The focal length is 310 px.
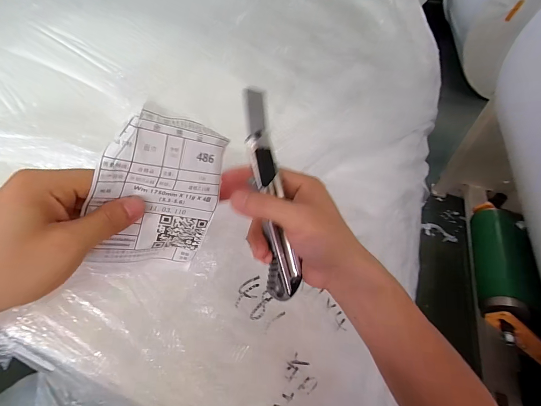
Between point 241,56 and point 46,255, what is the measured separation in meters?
0.42

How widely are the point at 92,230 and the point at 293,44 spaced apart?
503 mm

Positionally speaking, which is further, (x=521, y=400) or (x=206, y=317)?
(x=521, y=400)

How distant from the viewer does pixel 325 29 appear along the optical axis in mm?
639

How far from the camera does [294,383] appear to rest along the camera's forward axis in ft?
1.10

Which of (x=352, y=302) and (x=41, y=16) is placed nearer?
(x=352, y=302)

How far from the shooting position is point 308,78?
0.52m

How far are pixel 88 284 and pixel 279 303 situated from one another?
18.7 centimetres

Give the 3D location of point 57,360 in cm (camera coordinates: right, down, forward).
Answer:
(-15.8, 11.6, 22.9)

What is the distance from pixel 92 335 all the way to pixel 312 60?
20.49 inches

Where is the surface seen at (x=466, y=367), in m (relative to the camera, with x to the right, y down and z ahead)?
(0.186, 0.156, 0.293)

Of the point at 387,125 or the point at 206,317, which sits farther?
the point at 387,125

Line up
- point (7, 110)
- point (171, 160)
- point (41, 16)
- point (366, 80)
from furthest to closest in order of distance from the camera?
point (366, 80), point (41, 16), point (7, 110), point (171, 160)

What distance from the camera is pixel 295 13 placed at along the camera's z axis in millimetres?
633

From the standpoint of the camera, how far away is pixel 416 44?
1.09m

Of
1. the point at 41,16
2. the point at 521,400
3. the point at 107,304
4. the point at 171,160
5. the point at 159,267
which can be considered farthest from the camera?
the point at 521,400

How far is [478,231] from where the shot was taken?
126.0 centimetres

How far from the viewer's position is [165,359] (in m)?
0.26

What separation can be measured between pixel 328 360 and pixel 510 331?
910mm

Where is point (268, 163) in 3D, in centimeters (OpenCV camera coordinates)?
(-0.2, -3.2, 25.2)

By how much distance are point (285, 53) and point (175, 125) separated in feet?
1.28

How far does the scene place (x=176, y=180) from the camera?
0.23 metres

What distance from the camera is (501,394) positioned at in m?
1.57
